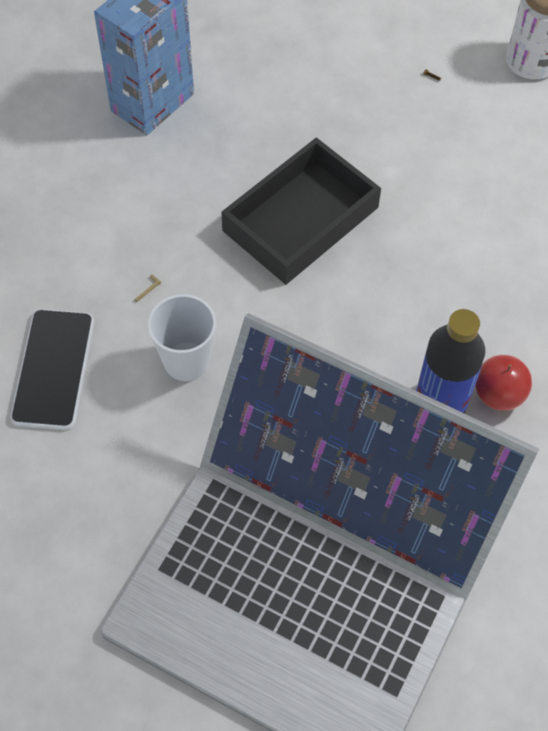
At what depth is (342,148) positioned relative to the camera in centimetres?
142.4

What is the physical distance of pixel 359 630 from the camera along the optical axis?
1.12 meters

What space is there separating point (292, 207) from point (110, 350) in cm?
28.2

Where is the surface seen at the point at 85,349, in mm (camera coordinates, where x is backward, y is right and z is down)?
(-1275, -207, -18)

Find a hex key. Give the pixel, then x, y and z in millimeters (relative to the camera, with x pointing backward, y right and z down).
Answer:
[149,288], at (-1318, -142, -87)

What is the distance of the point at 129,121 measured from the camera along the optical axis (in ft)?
4.70

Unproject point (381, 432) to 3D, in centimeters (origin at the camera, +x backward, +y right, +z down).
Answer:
(-110.2, 10.2, 6.4)

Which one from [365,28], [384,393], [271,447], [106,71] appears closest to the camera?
[384,393]

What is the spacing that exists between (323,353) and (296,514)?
18.6 cm

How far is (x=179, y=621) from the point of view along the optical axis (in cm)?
112.6

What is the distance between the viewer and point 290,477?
1.17 m

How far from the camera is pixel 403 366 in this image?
1278 millimetres

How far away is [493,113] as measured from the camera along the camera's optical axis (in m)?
1.45

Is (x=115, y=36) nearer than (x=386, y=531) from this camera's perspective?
No

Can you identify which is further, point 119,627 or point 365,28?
point 365,28

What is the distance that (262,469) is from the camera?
1.18 m

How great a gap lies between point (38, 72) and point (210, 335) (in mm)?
501

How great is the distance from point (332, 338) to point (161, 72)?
38.2 centimetres

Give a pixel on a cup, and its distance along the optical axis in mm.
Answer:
(183, 333), 1271 mm
